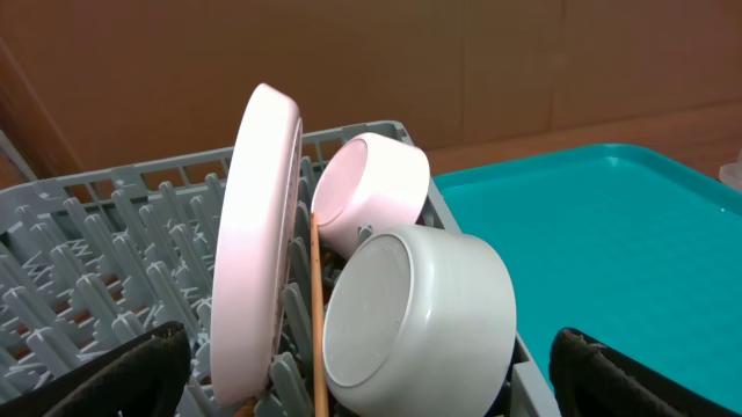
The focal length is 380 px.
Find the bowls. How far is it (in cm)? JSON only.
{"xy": [370, 184], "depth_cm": 27.7}
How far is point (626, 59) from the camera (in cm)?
56.6
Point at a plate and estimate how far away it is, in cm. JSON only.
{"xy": [261, 232], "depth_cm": 15.3}
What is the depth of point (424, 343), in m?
0.156
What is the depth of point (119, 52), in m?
0.521
